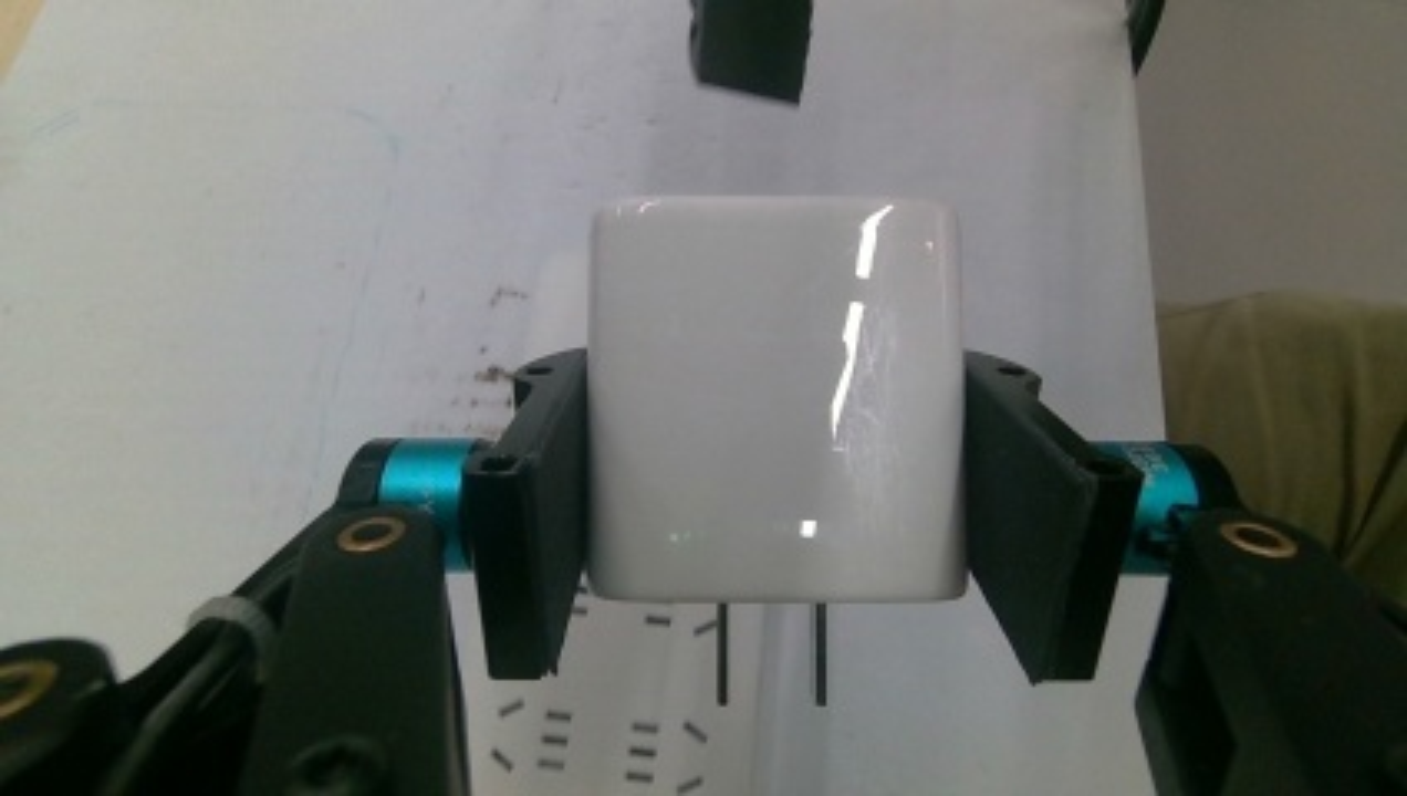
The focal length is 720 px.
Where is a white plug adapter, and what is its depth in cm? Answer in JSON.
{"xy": [774, 373], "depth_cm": 9.5}
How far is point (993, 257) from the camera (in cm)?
27.0
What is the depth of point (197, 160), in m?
0.310
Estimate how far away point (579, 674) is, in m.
0.208
